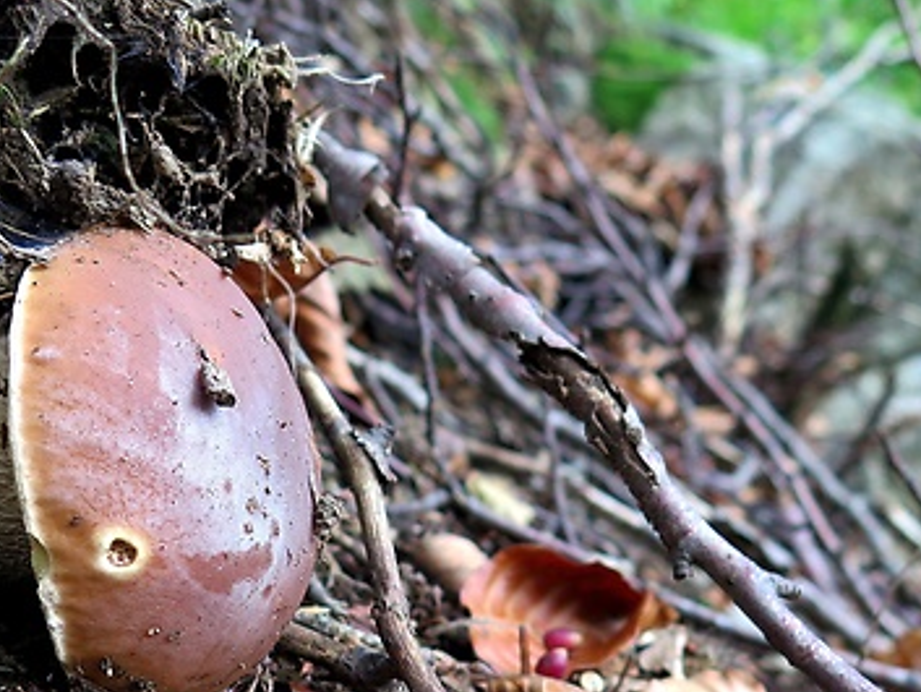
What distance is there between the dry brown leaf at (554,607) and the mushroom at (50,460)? Around 150 mm.
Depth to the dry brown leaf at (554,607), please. Looks like 344 mm.
